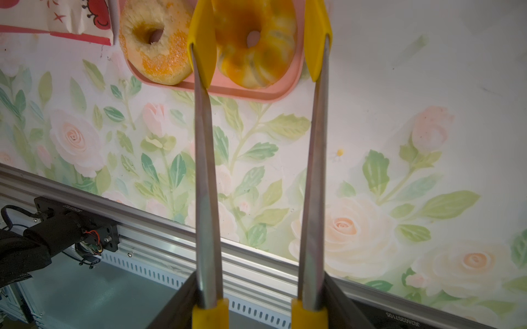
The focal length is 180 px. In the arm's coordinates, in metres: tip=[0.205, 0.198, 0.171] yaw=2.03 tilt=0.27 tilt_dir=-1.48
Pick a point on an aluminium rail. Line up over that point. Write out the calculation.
Aluminium rail: at (257, 256)
Going straight down, the gripper lands at: (290, 169)
Offset right in the image ~ -0.045 m
Offset up in the image ~ -0.146 m
Image right, in the arm's axes = (cos(yaw), sin(yaw)) = (cos(2.03), sin(2.03)) = (-0.443, 0.896)
Image up, in the arm's axes = (-sin(yaw), cos(yaw)) = (-0.896, -0.443)
Move = offset right * image right + offset up * image up = -0.045 * (-0.443, 0.896) + (-0.146) * (-0.896, -0.443) = (0.151, 0.024) m
New position = tip + move = (0.205, 0.198) + (0.151, 0.024) = (0.356, 0.222) m
Distance to move = sqrt(0.151**2 + 0.024**2) = 0.153 m
Lined up to begin with (within 0.02 m)? 0.153 >= 0.02, so no
